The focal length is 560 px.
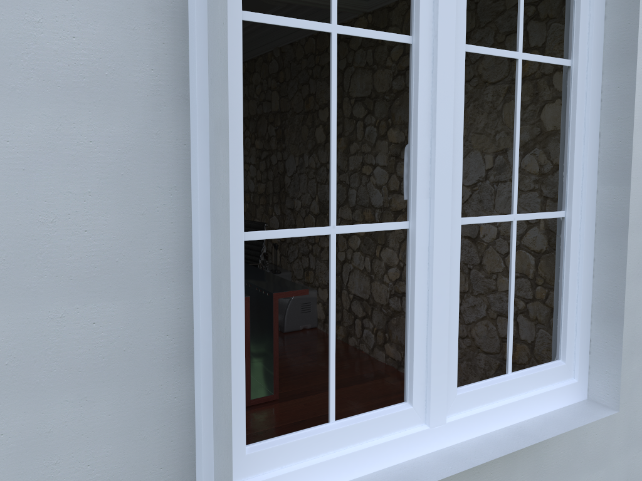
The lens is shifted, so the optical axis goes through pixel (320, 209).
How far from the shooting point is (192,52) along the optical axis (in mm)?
1296

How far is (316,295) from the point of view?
5.30 meters

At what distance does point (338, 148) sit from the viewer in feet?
16.0

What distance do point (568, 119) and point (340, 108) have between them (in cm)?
295

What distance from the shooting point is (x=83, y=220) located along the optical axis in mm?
1304

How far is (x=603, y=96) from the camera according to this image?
203cm

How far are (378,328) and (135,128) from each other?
136 inches

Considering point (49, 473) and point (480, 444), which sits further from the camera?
point (480, 444)

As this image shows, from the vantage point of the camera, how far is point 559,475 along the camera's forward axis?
231 centimetres

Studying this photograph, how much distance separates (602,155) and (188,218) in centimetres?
153

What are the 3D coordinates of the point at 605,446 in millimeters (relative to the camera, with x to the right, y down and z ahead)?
(1264, 1053, 2467)

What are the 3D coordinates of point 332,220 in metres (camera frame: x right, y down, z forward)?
(0.03, 0.03, 1.54)

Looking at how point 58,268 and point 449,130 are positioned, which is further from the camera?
point 449,130

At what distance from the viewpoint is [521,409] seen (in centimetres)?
195

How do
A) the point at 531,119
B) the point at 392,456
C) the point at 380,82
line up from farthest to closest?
the point at 380,82 → the point at 531,119 → the point at 392,456

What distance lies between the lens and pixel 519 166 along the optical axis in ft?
10.5

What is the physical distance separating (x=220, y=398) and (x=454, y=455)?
33.0 inches

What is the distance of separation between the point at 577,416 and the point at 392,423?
0.78 meters

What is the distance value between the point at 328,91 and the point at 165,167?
3752mm

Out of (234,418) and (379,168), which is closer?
(234,418)

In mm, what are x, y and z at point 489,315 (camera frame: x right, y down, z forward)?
(1048, 661, 3444)

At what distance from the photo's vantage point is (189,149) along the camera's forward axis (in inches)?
55.9

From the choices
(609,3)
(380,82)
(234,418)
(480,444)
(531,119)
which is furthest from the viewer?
(380,82)
